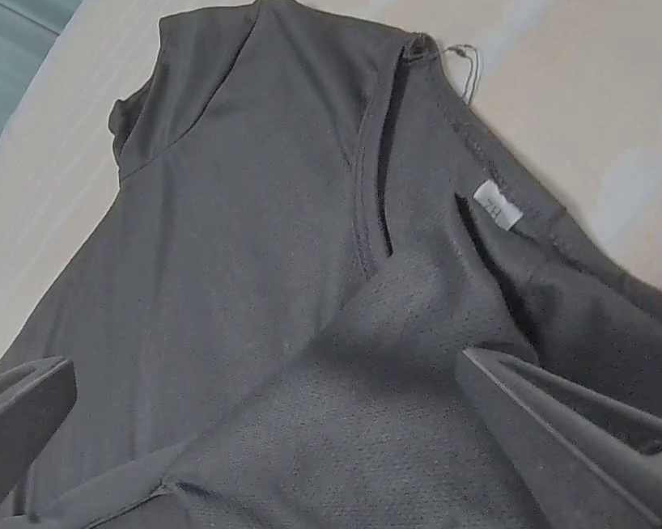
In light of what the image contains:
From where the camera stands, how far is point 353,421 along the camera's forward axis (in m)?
0.145

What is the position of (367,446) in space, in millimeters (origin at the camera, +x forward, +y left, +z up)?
(141, -13, -61)

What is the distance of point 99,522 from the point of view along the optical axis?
8.91 inches

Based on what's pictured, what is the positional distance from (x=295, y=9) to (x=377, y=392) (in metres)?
0.198

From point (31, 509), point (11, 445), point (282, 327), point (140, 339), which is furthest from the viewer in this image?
point (31, 509)

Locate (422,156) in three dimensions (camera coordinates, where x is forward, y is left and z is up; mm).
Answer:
(157, -35, 40)

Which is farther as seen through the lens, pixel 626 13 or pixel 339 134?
pixel 339 134

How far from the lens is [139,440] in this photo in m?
0.223

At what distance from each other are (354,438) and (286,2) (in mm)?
224

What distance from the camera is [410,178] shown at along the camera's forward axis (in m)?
0.158

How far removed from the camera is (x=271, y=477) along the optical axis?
16.1cm

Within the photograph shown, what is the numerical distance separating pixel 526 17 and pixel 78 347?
35.0 centimetres

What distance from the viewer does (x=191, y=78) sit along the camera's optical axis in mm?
275

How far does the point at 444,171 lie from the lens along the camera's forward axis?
0.491 feet

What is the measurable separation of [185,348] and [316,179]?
0.113 metres

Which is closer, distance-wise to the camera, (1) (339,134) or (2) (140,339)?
(1) (339,134)

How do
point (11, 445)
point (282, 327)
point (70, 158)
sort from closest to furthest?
point (11, 445) < point (282, 327) < point (70, 158)

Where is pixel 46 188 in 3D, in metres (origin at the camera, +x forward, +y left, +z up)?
(0.500, 0.396, 0.091)

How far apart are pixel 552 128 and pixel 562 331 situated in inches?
2.58

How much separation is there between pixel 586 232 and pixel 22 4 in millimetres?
1810

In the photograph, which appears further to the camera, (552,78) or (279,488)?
(279,488)

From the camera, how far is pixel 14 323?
0.432 meters

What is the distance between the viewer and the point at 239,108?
235 millimetres
